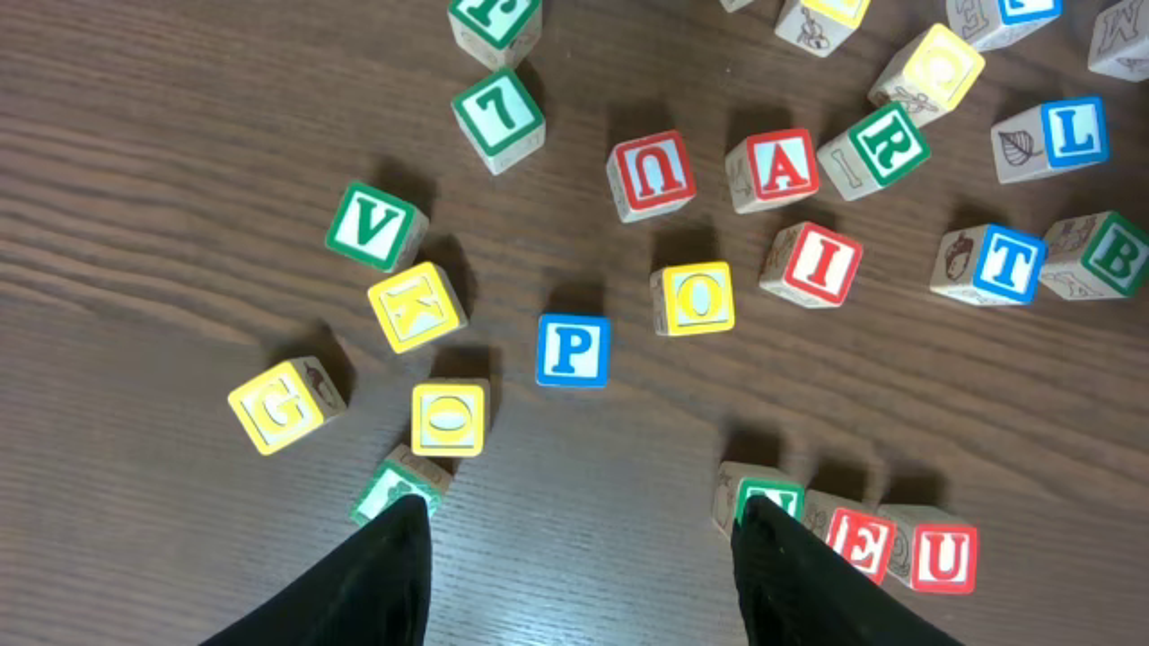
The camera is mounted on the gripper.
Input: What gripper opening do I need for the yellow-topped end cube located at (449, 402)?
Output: The yellow-topped end cube located at (449, 402) has a width of 0.03 m.
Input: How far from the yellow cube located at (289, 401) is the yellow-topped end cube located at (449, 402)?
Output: The yellow-topped end cube located at (449, 402) and the yellow cube located at (289, 401) are 0.07 m apart.
